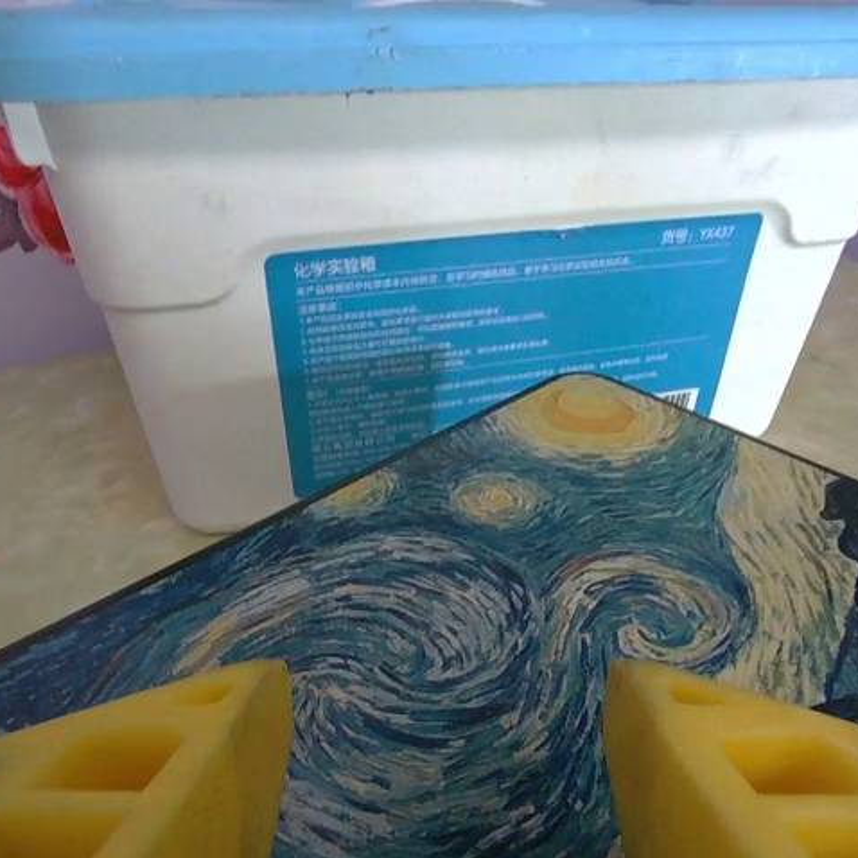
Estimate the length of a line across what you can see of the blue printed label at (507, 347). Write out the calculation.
Real size ≈ 17.9 cm
Endpoints: (280, 376), (732, 320)
Apparent size = √((732 − 280)² + (376 − 320)²) = 455 px
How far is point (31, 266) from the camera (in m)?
0.406
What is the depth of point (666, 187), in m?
0.240
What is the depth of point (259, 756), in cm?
8.1
